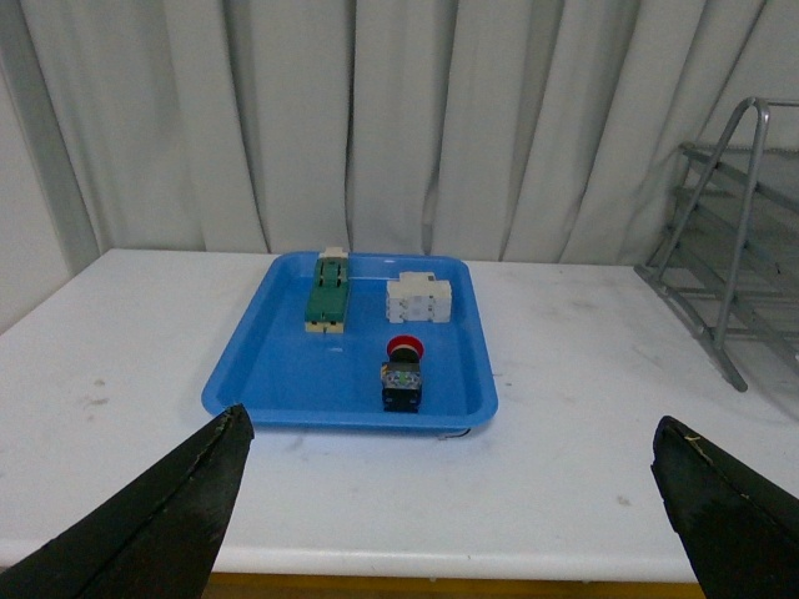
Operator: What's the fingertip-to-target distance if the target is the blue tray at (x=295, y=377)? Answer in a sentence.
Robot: From the end effector fingertips to the blue tray it is 42.8 cm.
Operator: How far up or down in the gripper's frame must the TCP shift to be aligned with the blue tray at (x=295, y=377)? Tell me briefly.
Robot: It's 24.9 cm down.
